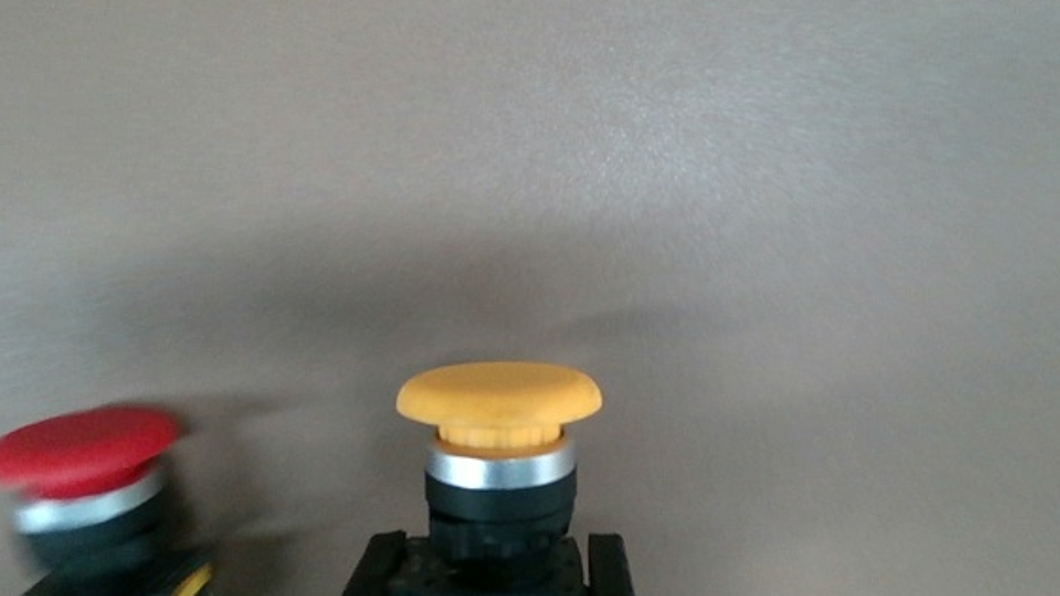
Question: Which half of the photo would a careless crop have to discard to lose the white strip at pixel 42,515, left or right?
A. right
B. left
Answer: B. left

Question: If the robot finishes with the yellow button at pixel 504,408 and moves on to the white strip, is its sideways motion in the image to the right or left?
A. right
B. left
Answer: B. left

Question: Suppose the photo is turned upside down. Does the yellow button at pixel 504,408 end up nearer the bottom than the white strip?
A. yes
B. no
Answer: A. yes

